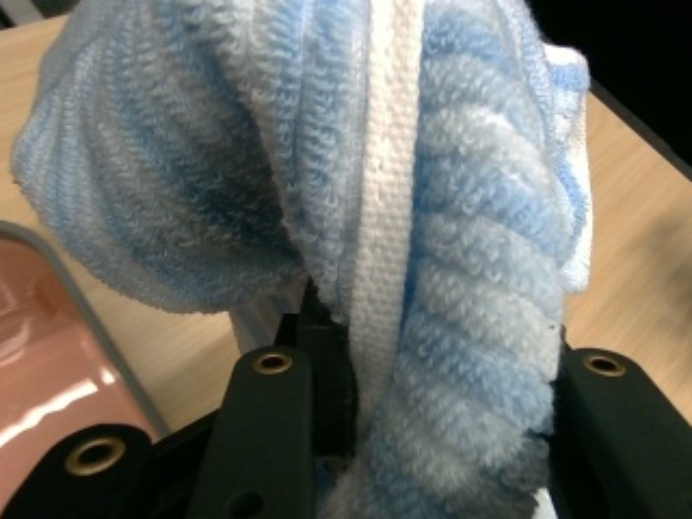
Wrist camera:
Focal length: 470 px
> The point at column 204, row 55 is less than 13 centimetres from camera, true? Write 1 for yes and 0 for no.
1
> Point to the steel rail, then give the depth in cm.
not found
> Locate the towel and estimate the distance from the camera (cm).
column 342, row 217, 7 centimetres
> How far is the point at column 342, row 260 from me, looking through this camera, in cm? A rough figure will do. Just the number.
7
